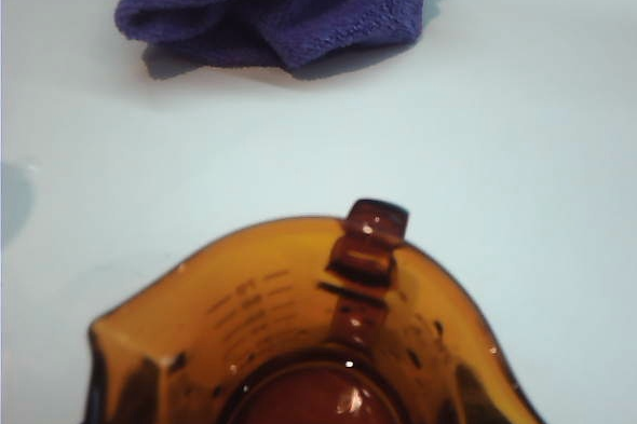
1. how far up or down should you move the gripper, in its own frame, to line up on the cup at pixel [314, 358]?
0.8 in down
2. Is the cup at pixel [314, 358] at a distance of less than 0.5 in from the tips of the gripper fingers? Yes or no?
No
